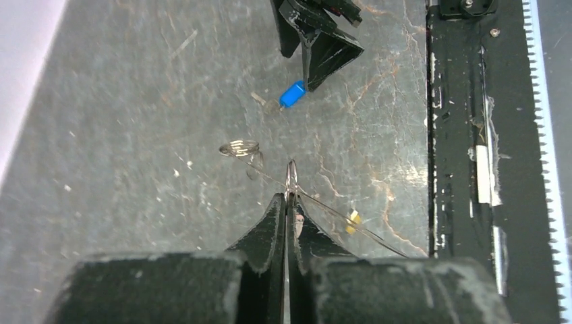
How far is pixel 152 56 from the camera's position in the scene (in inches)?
20.16

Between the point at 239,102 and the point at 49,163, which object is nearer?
the point at 239,102

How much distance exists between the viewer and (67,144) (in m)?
0.50

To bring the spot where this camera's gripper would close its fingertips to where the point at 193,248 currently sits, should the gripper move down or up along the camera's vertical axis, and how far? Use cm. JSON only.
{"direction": "down", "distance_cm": 9.8}

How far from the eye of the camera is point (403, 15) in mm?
421

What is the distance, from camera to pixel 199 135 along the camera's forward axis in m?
0.45

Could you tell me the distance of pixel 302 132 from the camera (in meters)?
0.41

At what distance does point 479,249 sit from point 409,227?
76 mm

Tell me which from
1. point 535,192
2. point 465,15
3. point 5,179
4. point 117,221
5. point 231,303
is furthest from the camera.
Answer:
point 5,179

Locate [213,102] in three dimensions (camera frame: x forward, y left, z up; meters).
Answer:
(0.455, 0.120, 0.093)

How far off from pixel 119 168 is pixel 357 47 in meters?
0.40

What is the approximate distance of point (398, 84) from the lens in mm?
394

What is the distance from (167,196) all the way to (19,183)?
0.993 ft

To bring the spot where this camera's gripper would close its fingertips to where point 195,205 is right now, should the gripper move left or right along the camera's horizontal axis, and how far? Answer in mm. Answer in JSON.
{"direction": "left", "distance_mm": 133}

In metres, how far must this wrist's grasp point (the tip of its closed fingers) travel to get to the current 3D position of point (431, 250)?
0.26

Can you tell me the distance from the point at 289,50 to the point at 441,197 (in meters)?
0.26

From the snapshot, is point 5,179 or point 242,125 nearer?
point 242,125

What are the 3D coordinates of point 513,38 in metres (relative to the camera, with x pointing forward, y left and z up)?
(0.372, -0.287, 0.161)

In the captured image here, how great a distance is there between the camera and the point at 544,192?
31.9 centimetres

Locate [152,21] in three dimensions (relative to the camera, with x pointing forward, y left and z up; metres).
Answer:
(0.537, 0.257, 0.263)

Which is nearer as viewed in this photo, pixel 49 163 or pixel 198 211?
pixel 198 211

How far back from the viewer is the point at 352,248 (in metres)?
0.35

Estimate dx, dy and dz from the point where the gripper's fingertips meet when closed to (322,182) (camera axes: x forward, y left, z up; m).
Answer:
(0.233, -0.044, -0.007)

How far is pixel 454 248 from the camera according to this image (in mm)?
326

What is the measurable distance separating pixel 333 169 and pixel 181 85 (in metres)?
0.29

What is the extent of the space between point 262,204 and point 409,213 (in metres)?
0.18

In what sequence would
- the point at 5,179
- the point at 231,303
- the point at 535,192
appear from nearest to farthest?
the point at 231,303
the point at 535,192
the point at 5,179
